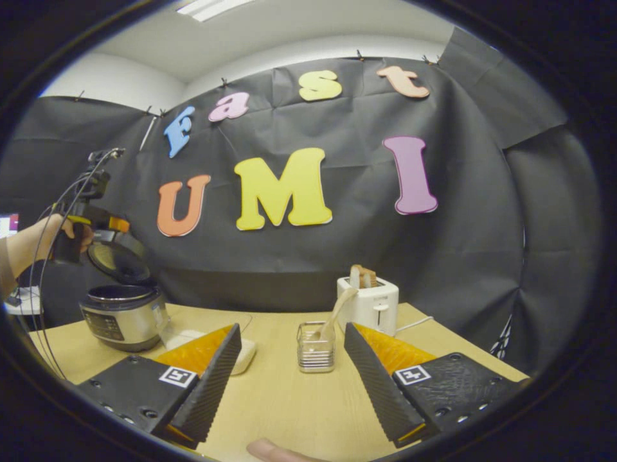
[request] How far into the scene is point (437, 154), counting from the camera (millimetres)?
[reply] 590mm
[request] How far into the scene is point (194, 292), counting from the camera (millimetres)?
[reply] 767mm
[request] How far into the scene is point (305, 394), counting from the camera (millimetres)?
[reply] 250mm
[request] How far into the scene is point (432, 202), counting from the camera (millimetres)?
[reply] 598mm
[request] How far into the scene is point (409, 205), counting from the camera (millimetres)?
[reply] 617mm
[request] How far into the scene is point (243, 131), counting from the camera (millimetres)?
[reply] 797mm
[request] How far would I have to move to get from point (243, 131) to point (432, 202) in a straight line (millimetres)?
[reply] 799mm
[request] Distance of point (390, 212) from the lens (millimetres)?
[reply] 636mm
